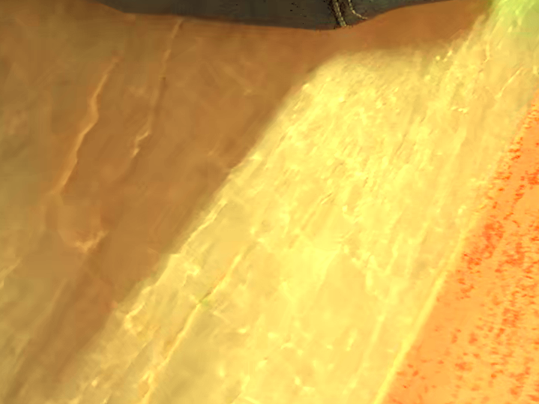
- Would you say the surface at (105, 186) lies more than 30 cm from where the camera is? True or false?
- false
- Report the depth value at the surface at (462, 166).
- ~40.3 cm
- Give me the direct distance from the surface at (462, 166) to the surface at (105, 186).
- ~30.2 cm
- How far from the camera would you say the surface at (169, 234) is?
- ~22.0 cm
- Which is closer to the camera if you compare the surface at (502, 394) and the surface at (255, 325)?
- the surface at (255, 325)
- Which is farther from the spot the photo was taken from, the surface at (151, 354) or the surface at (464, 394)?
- the surface at (464, 394)
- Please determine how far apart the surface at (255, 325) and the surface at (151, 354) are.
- ~6.1 cm
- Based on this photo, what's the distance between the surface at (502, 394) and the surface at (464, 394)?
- ~2.6 cm
